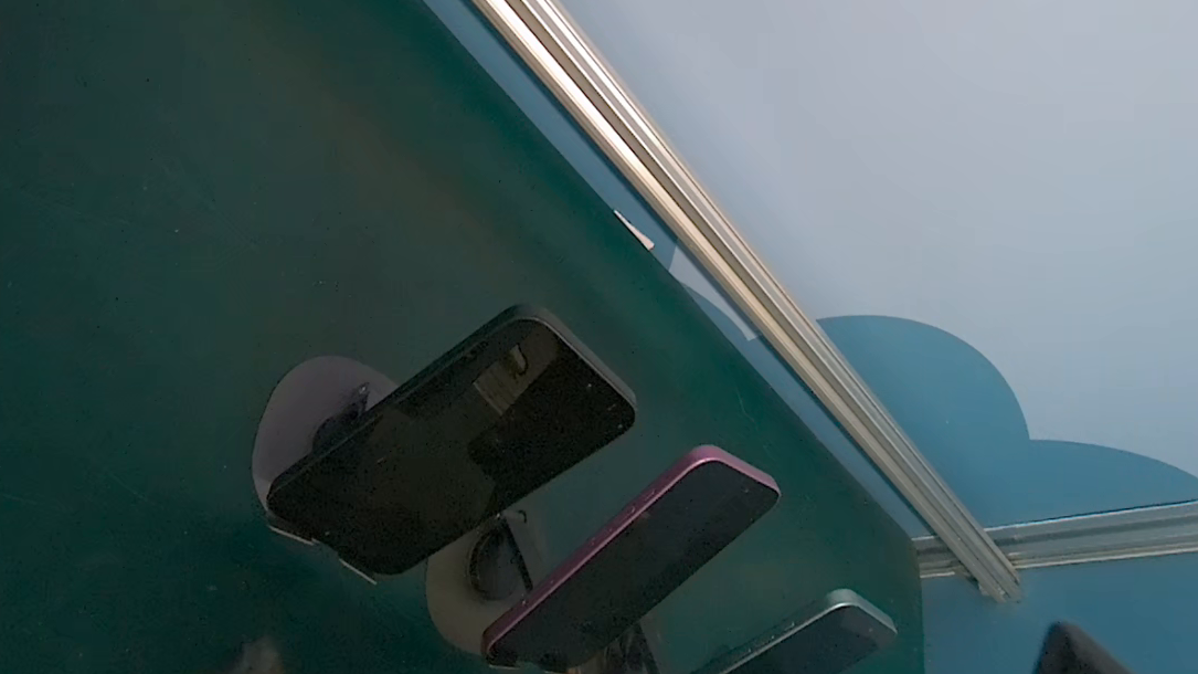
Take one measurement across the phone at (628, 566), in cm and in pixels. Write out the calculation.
True size ≈ 14.5 cm
Opposite edges: (518, 662), (746, 465)
Apparent size = √((746 − 518)² + (662 − 465)²) = 301 px
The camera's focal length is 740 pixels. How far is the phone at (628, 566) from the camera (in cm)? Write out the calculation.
Distance = focal length × true size ÷ apparent size = 740 × 14.5 ÷ 301 = 35.6 cm
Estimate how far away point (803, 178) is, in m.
0.57
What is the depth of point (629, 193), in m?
0.59
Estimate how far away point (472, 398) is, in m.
0.27
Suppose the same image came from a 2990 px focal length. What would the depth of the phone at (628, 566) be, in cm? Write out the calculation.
Distance = focal length × true size ÷ apparent size = 2990 × 14.5 ÷ 301 = 144.0 cm
